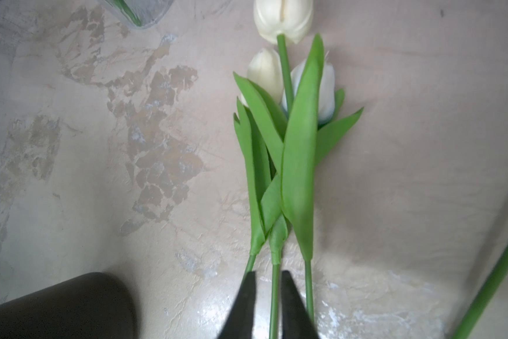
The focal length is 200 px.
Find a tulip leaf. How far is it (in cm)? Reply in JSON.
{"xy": [256, 103], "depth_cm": 11.4}
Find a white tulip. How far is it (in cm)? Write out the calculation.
Location: (280, 16)
Edges: (255, 22), (311, 22)
Apparent span = 311 - 255 = 56 px
Actual span ~ 3.7 cm
Distance from the camera = focal length * actual span / apparent span = 200 * 3.7 / 56 = 13.2 cm
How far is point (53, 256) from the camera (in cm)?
23.4
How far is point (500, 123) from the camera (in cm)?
11.5
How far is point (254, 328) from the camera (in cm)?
14.7
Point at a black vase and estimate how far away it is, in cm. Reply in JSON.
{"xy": [79, 314], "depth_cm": 15.5}
